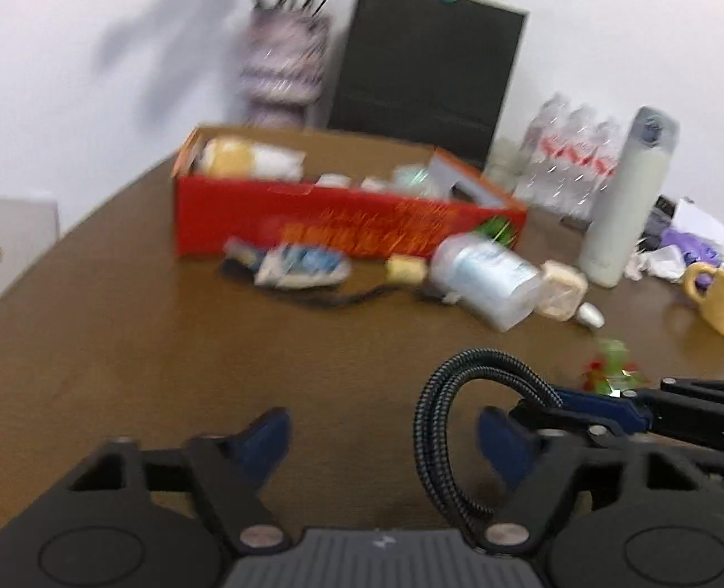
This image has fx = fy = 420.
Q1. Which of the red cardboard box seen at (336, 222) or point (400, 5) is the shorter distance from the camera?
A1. The red cardboard box seen at (336, 222)

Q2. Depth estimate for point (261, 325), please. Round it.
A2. 27 cm

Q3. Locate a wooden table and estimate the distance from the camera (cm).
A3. (140, 340), 23 cm

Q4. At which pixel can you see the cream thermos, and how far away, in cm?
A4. (627, 205), 42 cm

